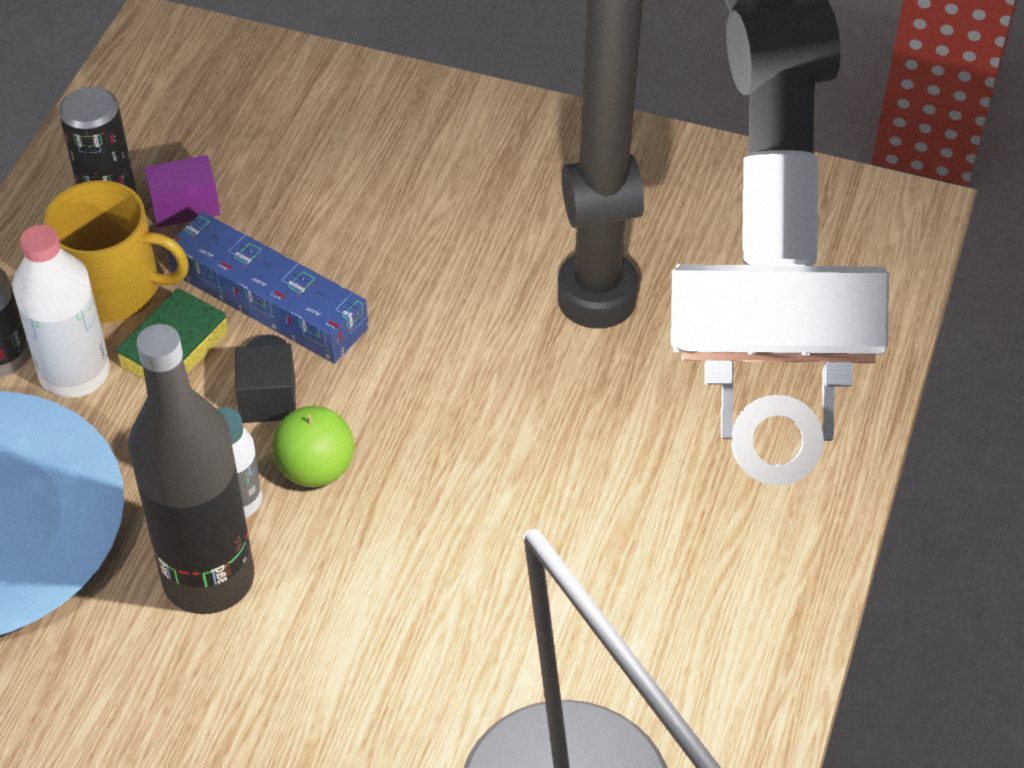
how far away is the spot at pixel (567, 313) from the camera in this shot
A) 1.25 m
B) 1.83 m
B)
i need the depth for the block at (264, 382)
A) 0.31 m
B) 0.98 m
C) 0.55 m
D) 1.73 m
D)
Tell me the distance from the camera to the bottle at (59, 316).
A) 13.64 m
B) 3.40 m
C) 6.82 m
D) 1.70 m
D)
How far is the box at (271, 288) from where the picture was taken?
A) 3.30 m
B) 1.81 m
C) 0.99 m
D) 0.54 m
B)
